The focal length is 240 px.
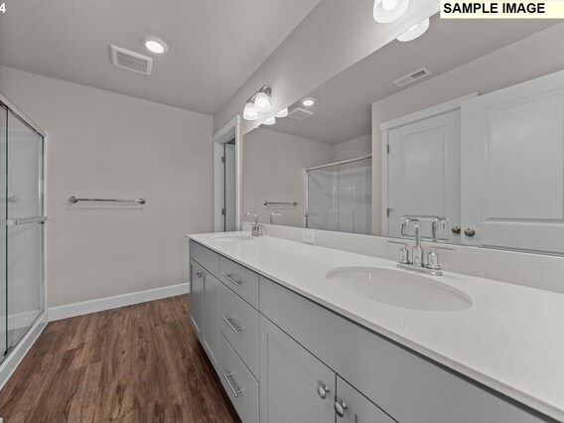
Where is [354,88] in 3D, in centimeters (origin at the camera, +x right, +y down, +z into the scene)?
(38, -64, 125)

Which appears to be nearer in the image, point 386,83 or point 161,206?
point 386,83

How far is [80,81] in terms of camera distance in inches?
91.5

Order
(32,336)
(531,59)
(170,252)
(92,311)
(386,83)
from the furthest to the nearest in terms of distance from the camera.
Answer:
(170,252)
(92,311)
(32,336)
(386,83)
(531,59)

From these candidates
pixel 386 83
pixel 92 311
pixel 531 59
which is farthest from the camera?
pixel 92 311

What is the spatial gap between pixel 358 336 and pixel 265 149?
5.69 ft

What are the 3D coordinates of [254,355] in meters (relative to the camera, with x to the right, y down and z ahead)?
(-0.11, 0.58, 0.95)

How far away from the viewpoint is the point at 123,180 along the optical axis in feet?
8.52

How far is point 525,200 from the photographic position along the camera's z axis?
0.72m

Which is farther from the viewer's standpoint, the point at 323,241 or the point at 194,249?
the point at 194,249

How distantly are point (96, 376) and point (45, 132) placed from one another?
215cm

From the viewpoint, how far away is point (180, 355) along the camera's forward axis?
168cm

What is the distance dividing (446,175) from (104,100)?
10.2 feet

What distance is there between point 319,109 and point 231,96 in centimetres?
154

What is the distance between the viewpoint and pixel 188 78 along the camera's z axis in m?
2.32

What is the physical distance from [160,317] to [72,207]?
140 centimetres

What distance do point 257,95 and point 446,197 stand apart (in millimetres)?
1625

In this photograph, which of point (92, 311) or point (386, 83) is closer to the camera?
point (386, 83)

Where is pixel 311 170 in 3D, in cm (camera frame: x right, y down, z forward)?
(19, -27, 156)

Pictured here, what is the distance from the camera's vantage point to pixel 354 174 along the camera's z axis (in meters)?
1.26

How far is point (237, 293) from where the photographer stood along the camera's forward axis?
1.12 meters

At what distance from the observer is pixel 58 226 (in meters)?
2.29

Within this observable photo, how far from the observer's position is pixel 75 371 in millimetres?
1509
